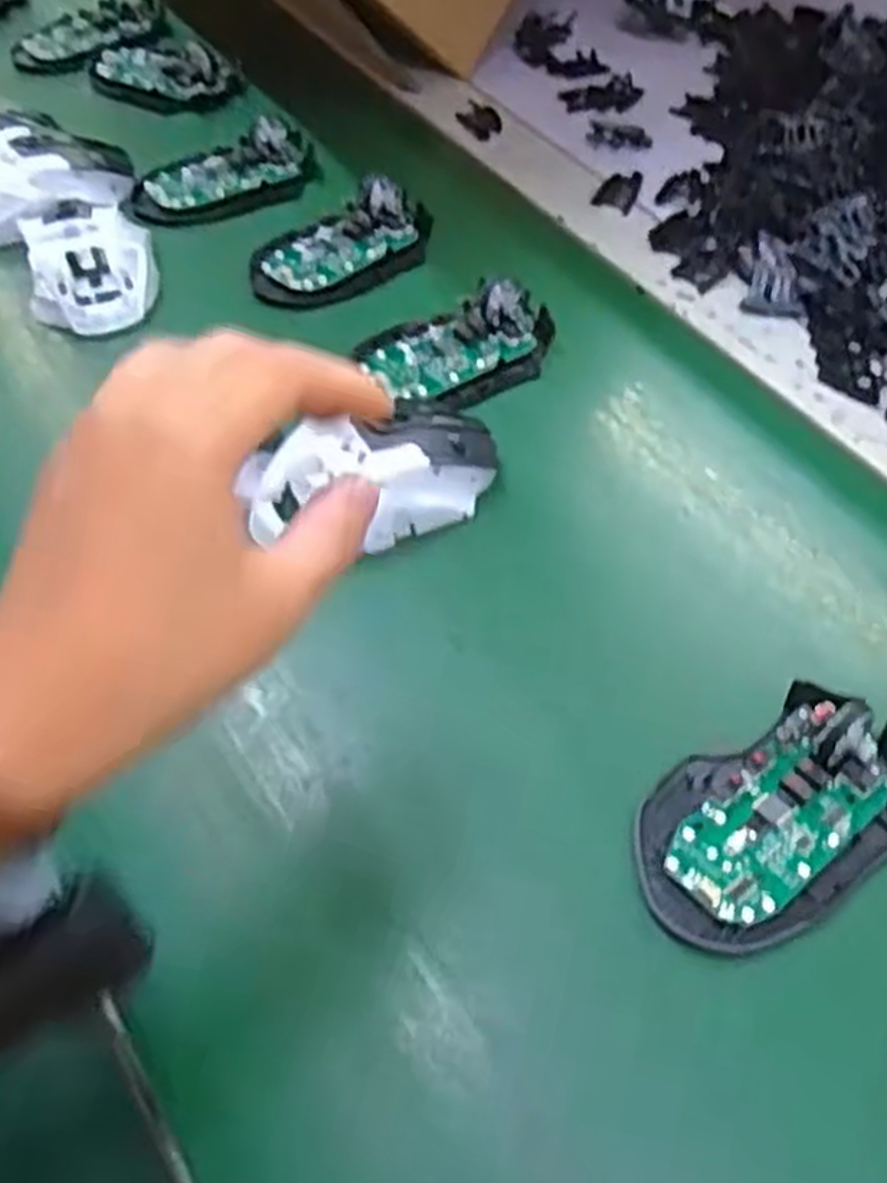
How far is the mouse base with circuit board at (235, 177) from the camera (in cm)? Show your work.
Edge pixels: (140, 221), (305, 136)
Real size ≈ 11.2 cm
Apparent size = √((305 − 140)² + (221 − 136)²) = 186 px
Focal length ≈ 990 px
Distance = focal length × real size / apparent size = 990 × 11.2 / 186 = 59.6 cm
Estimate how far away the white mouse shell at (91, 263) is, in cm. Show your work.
Edge pixels: (28, 271), (158, 271)
Real size ≈ 6.9 cm
Apparent size = 158 − 28 = 130 px
Distance = focal length × real size / apparent size = 990 × 6.9 / 130 = 52.5 cm
